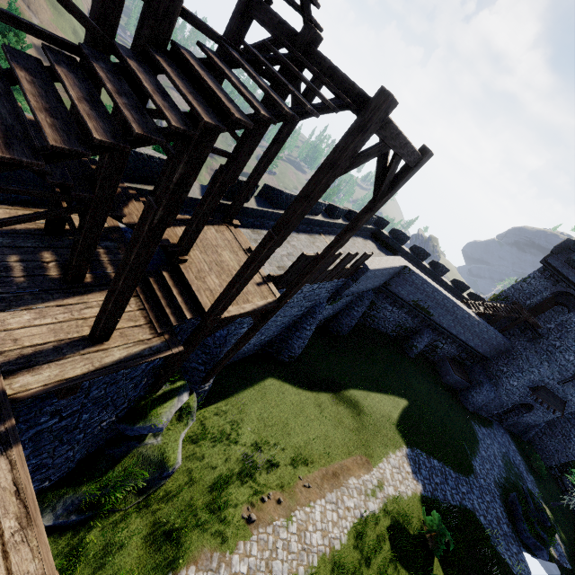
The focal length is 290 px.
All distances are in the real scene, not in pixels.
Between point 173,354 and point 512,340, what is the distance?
1370 inches

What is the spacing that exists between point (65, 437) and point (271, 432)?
1023 centimetres

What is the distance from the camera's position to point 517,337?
2945cm

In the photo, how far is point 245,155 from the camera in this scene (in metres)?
6.28

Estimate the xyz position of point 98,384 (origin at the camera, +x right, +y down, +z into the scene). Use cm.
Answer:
(-440, 225, 669)

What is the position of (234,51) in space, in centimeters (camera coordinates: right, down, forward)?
(-82, -362, 442)

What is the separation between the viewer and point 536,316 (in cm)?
3017

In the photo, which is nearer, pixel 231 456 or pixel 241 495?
pixel 241 495

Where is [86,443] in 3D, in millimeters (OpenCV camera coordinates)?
(-5724, 4443, 8195)

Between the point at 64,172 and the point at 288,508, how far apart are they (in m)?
13.9

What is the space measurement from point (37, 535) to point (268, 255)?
217 inches

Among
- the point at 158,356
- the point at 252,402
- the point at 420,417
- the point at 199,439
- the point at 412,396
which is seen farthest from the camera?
the point at 412,396

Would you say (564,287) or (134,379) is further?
(564,287)

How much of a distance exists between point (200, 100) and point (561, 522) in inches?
1628

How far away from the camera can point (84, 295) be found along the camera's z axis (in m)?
6.55

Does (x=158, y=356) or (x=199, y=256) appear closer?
(x=158, y=356)

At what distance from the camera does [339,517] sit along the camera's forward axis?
1295 cm

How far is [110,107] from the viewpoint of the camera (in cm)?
3706

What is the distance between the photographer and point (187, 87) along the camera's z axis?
3.66 m

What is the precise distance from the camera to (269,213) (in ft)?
44.7

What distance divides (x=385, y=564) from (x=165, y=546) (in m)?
9.89

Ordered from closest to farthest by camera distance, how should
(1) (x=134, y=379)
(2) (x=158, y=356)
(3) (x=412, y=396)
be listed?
1. (2) (x=158, y=356)
2. (1) (x=134, y=379)
3. (3) (x=412, y=396)

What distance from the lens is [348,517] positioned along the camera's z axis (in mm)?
13211
